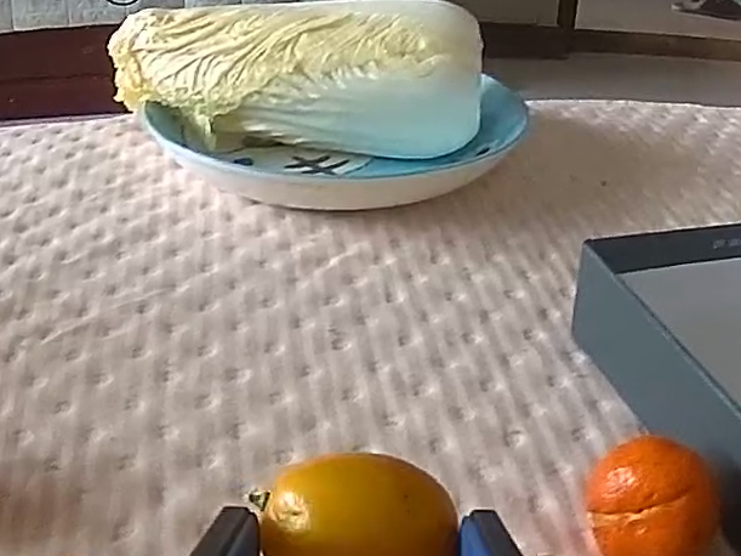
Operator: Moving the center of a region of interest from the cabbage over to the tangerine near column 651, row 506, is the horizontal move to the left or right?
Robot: Right.
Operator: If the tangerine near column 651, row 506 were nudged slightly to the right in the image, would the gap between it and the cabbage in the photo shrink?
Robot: No.
